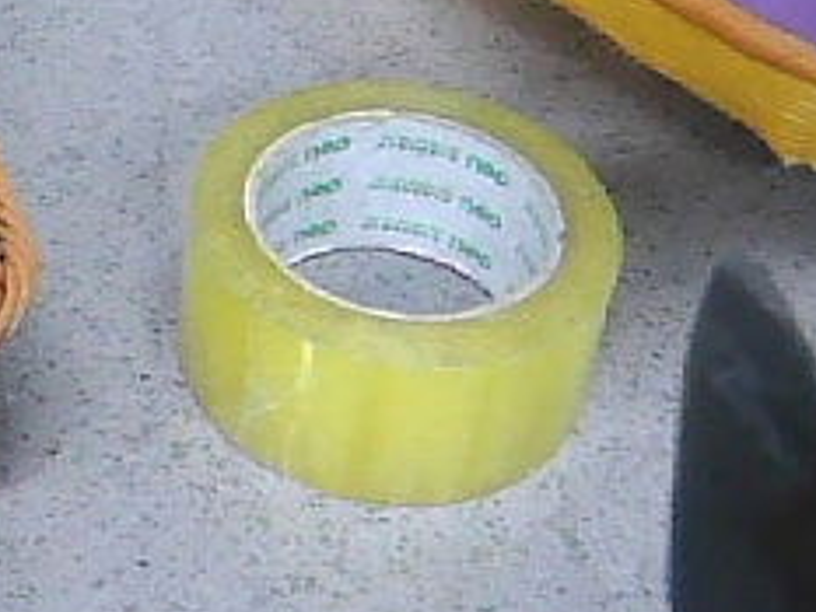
the tape grip opening: 10 cm
